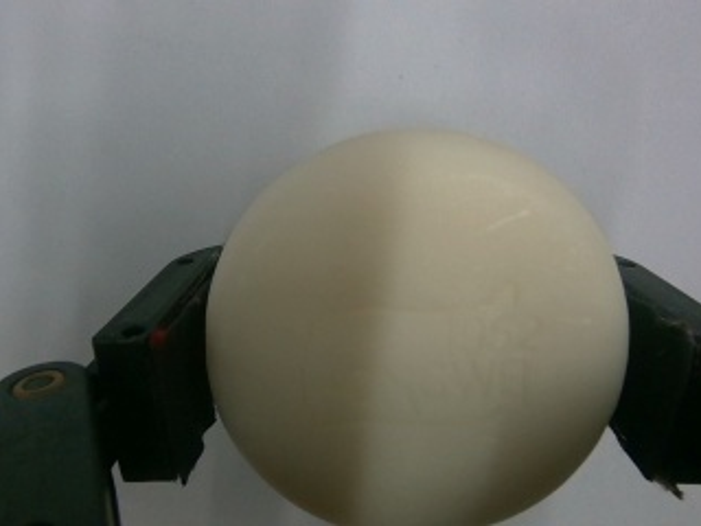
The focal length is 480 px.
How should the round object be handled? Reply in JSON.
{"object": "ball", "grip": "hold on opposite sides", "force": "gentle but firm", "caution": "it is smooth and round, so it may slip or roll away"}
Relative to the camera, is pixel x=412, y=167 nearer than pixel x=12, y=246? Write 1 for yes and 0 for no.
1
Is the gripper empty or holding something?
Holding something
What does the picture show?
A smooth cream-coloured ball sits between two dark gripper fingers in front of a plain pale grey surface.
